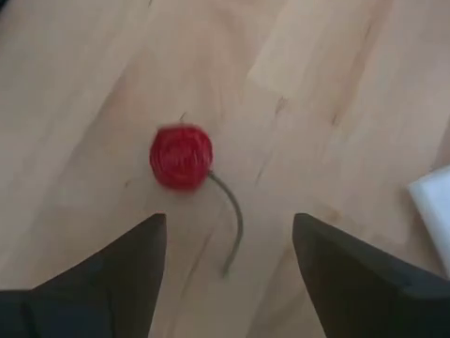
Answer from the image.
- depth of the thin stem at (240, 220) (mm): 122
- extra depth of the point at (318, 211) over the point at (330, 257) (mm): 44
- measured distance the red cherry at (181, 156) to the point at (151, 208) (mm): 25
- 3D dist the point at (357, 130) to the thin stem at (240, 220) (mm): 66
- the red cherry at (181, 156) camera depth (mm): 110
- camera depth of the point at (357, 130) (mm): 138
